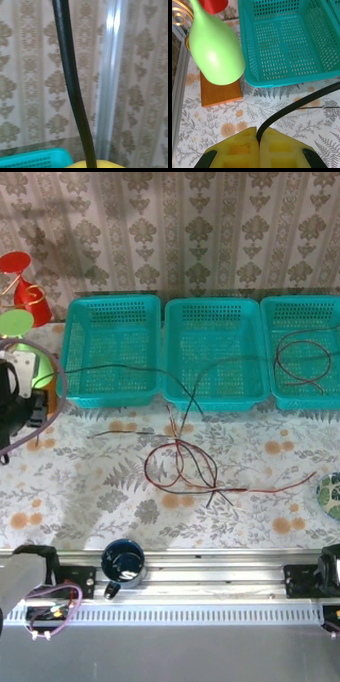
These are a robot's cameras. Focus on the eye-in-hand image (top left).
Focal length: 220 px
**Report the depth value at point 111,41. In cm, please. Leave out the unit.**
58.4

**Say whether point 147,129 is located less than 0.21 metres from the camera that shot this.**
no

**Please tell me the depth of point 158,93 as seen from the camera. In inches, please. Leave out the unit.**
18.1

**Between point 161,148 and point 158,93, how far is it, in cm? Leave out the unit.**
11.9

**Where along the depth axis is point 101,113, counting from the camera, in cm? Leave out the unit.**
67.5

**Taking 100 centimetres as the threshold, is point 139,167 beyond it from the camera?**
no

